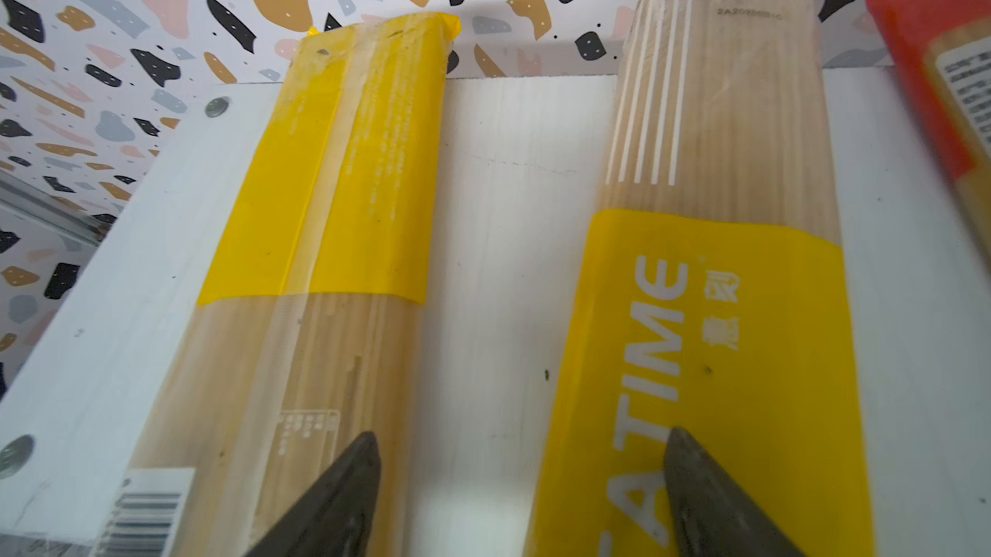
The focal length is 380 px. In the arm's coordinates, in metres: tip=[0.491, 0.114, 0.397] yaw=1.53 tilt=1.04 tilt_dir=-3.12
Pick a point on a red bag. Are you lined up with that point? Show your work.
Red bag: at (961, 70)
Where the gripper would land if lowered vertically: (536, 461)
Gap right in the picture ≈ 0.168 m
Gap up in the picture ≈ 0.122 m
Picture right, in the arm's axes = (cos(yaw), sin(yaw)) = (cos(1.53), sin(1.53)) = (0.041, 0.999)
Picture up, in the arm's axes = (-sin(yaw), cos(yaw)) = (-0.999, 0.041)
Move = gap right * picture right + gap up * picture up = 0.168 * (0.041, 0.999) + 0.122 * (-0.999, 0.041) = (-0.115, 0.173) m
Target = tip + move = (0.491, 0.114) + (-0.115, 0.173) = (0.376, 0.287) m
Distance to move = sqrt((-0.115)^2 + 0.173^2) = 0.208 m
Lined up (within 0.02 m)? 0.208 >= 0.02, so no
